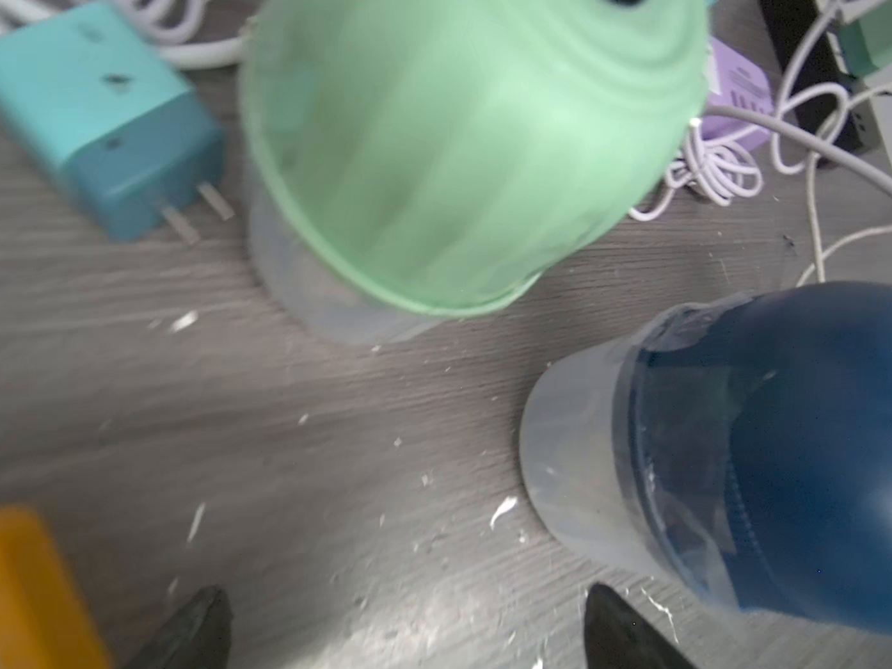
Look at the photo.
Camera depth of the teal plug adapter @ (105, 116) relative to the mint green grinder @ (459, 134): farther.
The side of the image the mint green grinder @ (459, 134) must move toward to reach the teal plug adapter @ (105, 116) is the left.
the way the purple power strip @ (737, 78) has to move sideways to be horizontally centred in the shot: left.
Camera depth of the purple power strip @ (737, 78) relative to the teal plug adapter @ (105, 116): farther.
